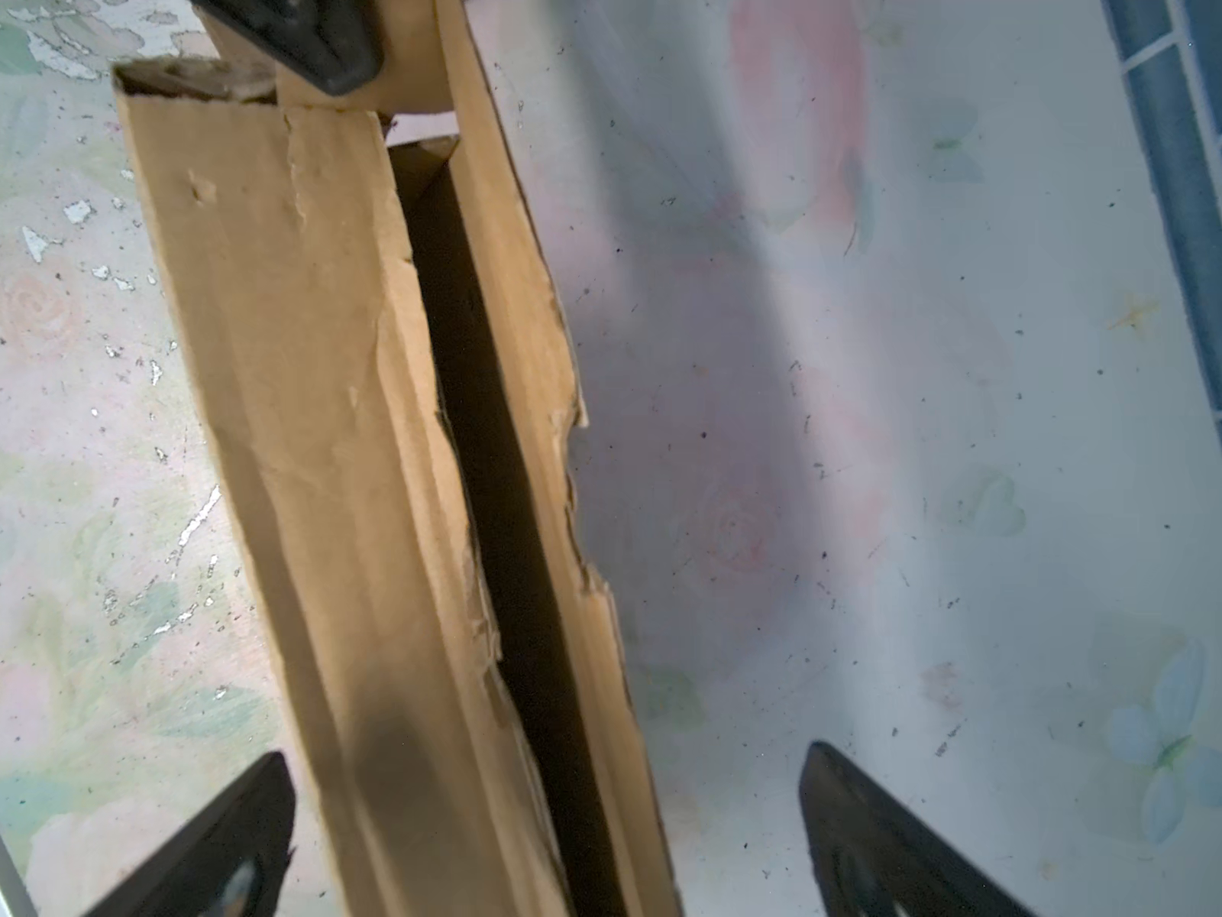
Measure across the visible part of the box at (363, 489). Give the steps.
Actual size ~ 6.8 cm
Edges: (234, 525), (568, 433)
Size in pixels = sqrt((568 - 234)**2 + (525 - 433)**2) = 346 px
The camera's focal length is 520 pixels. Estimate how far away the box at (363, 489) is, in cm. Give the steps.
Distance = focal length * actual size / size in pixels = 520 * 6.8 / 346 = 10.2 cm
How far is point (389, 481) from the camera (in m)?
0.11
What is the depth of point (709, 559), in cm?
28.6
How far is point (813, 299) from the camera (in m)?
0.29
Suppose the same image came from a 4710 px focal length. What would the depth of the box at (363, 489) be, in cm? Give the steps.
Distance = focal length * actual size / size in pixels = 4710 * 6.8 / 346 = 92.6 cm
